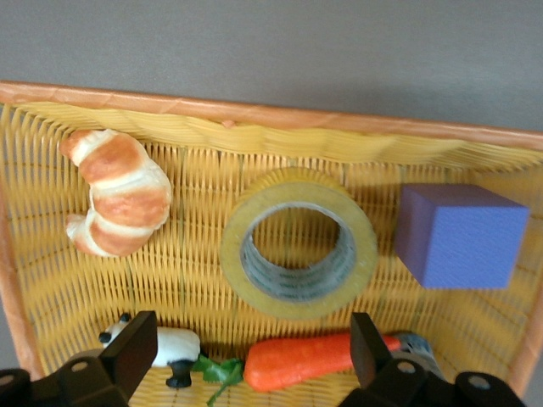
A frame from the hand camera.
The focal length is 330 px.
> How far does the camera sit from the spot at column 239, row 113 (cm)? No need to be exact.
Around 20 cm.
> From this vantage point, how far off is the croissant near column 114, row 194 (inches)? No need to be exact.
About 9 in from the camera.
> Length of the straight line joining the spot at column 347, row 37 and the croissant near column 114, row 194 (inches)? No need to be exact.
Estimated: 8 in.
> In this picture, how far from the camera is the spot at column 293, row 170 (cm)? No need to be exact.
About 25 cm from the camera.
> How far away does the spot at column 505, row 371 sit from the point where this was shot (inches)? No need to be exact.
10 in from the camera.
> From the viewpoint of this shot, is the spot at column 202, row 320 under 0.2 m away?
no
